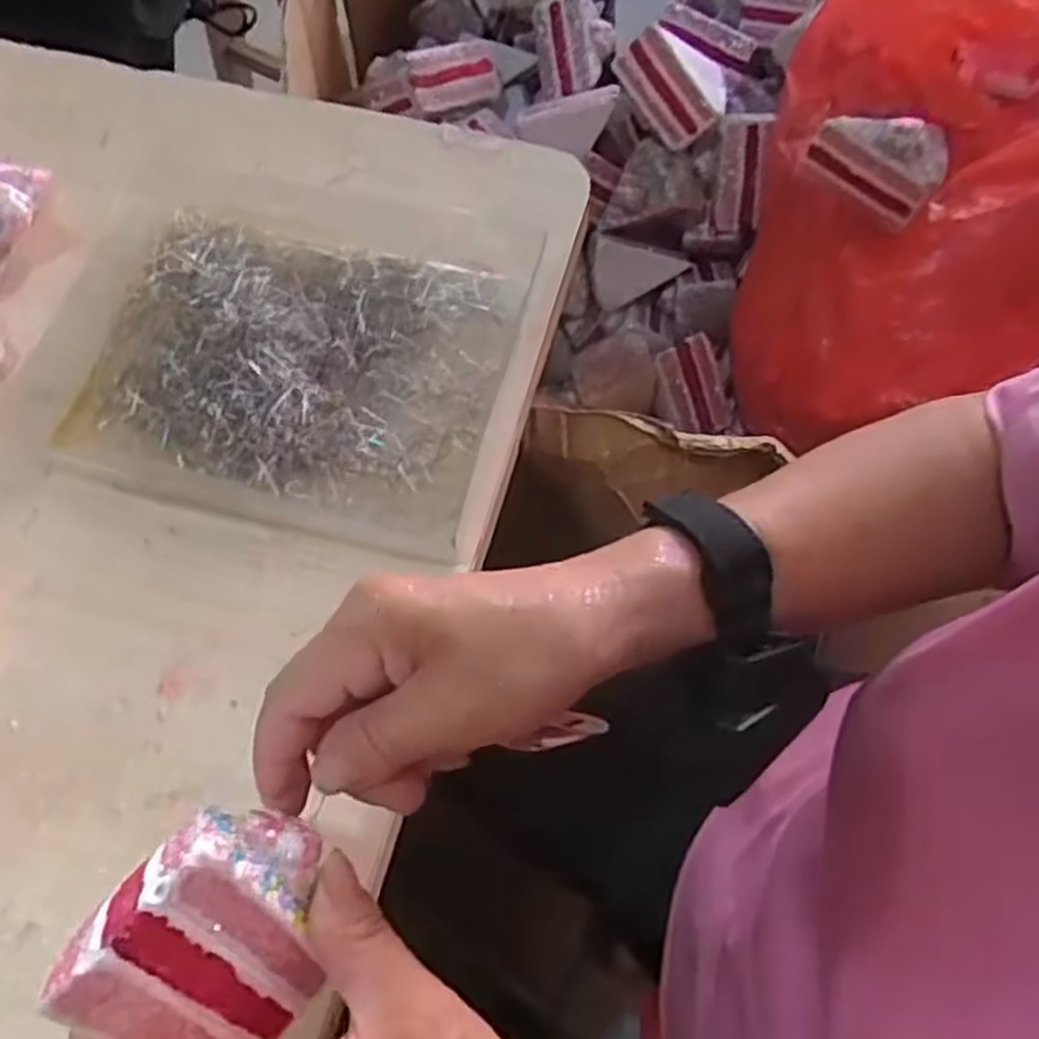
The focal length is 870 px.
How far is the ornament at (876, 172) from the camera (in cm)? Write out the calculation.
Edge pixels: (827, 118), (936, 193)
True span ≈ 9.9 cm
Span in pixels = sqrt((936 - 827)^2 + (193 - 118)^2) = 132 px
Depth = focal length * true span / span in pixels = 870 * 9.9 / 132 = 65.2 cm
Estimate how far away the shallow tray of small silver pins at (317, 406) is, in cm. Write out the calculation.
Edge pixels: (104, 337), (486, 424)
True span ≈ 18.8 cm
Span in pixels = sqrt((486 - 104)^2 + (424 - 337)^2) = 392 px
Depth = focal length * true span / span in pixels = 870 * 18.8 / 392 = 41.7 cm
